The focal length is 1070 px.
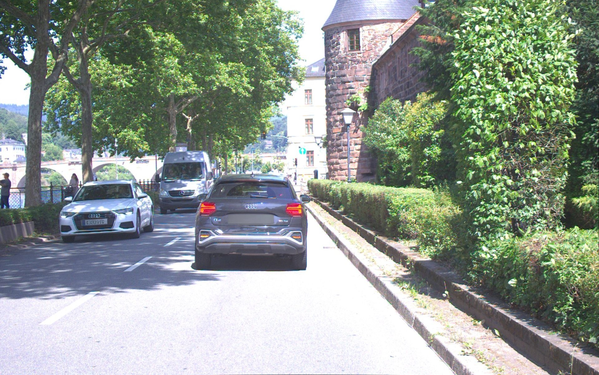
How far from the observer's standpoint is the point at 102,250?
855 inches

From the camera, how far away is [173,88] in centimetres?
6959

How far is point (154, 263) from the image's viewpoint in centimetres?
1790

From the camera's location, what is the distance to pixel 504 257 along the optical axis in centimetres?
959

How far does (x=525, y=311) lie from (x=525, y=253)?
50 centimetres

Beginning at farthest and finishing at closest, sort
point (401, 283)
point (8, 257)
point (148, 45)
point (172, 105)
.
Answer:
point (172, 105), point (148, 45), point (8, 257), point (401, 283)

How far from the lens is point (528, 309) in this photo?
28.9 ft

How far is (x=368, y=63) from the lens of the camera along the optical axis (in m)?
73.9

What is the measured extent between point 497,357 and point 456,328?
1294 millimetres

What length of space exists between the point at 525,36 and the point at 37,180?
29757 mm

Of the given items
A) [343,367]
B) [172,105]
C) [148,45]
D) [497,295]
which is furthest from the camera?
[172,105]

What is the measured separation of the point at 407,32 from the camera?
207 feet

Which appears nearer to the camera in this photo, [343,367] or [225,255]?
[343,367]

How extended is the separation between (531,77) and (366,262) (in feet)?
23.9

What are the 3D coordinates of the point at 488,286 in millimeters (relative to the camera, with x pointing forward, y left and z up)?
(10571, -1891, -1008)

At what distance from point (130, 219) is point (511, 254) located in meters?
17.5

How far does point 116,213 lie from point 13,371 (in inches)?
709

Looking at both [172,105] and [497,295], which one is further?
[172,105]

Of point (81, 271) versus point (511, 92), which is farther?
point (81, 271)

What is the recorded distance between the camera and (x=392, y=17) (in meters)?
73.0

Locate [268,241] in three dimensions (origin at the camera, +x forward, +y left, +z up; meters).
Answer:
(15.95, 0.43, -0.85)

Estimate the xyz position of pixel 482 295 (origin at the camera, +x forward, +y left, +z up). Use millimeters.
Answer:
(10160, -1755, -1050)

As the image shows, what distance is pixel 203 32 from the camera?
55.9m
